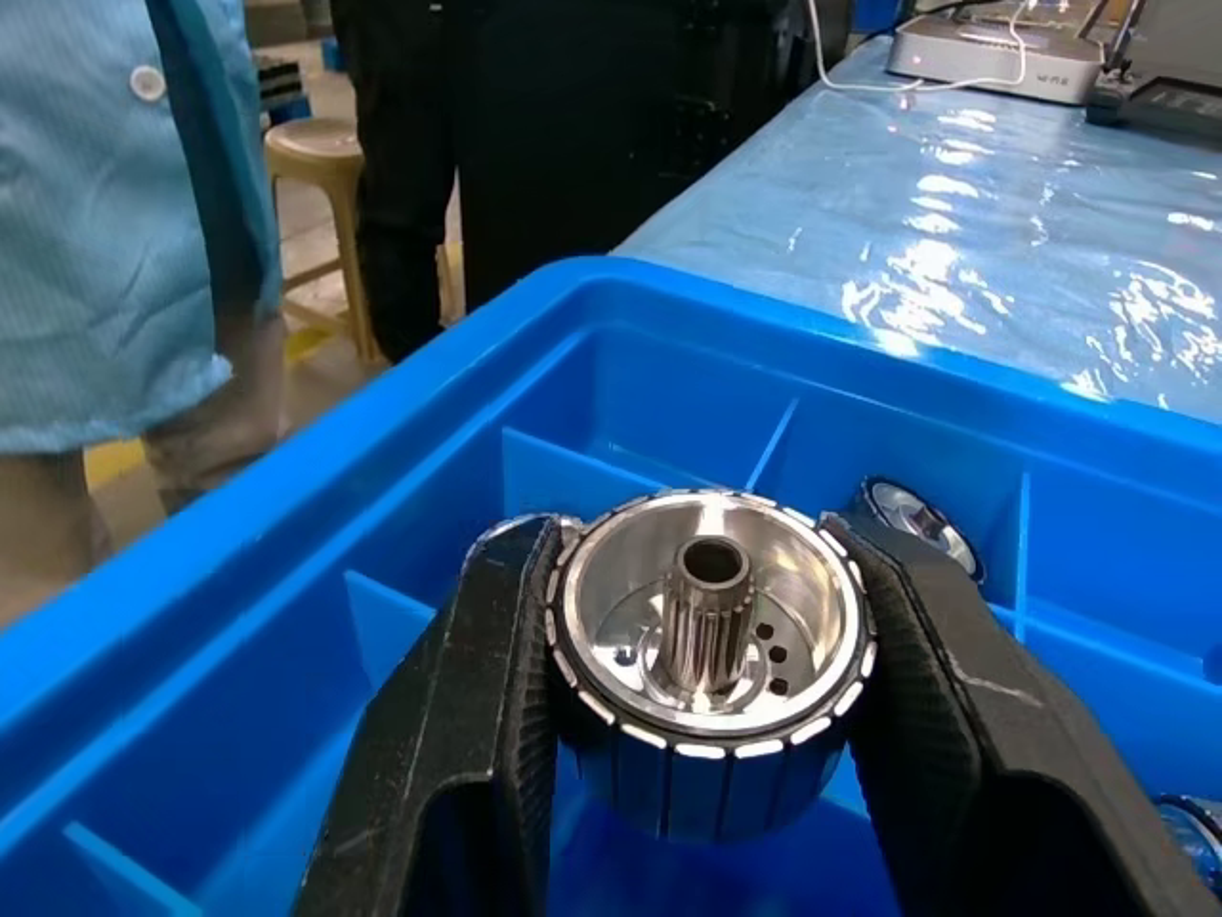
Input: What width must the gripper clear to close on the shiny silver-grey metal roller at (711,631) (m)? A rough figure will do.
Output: 0.03 meters.
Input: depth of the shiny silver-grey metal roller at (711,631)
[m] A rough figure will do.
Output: 0.07 meters.
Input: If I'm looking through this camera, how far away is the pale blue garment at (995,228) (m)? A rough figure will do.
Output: 0.43 meters.
